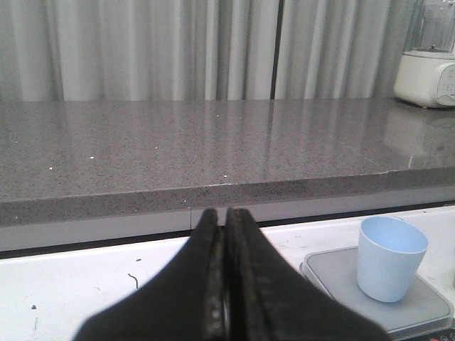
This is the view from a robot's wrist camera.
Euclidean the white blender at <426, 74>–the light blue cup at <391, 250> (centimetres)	94
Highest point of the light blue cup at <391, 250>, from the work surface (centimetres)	12
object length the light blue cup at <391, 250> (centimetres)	10
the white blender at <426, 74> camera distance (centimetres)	113
